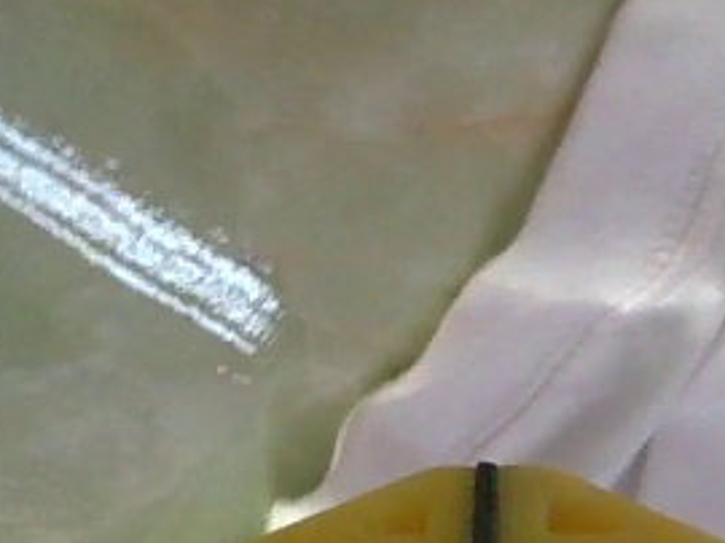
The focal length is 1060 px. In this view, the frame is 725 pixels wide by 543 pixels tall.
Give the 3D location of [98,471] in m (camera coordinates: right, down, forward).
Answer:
(-0.033, 0.025, 0.142)

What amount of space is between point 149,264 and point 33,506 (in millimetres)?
41

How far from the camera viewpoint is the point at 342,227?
124mm

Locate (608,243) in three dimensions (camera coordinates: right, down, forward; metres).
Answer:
(0.032, -0.004, 0.135)

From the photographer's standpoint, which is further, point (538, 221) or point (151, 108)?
point (538, 221)

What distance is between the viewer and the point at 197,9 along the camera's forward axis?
100 mm

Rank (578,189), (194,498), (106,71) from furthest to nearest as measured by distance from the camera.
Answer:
(194,498)
(578,189)
(106,71)

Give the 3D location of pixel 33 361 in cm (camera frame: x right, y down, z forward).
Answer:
(-3.7, 1.0, 12.5)

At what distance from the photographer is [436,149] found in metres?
0.120

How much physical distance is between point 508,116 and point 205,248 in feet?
0.122

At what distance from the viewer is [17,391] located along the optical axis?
0.420 feet

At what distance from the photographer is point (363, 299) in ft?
0.440

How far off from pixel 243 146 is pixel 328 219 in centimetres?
1.5

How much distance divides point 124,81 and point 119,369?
40 millimetres

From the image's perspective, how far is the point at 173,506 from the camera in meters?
0.151

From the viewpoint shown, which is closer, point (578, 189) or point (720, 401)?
point (578, 189)

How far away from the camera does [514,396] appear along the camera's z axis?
0.149 metres

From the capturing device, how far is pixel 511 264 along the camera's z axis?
13.6cm

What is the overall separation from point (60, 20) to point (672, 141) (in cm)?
7.2

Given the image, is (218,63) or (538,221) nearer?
(218,63)

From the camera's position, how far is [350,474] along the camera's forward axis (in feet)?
0.504

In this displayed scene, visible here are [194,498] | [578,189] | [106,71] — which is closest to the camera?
[106,71]
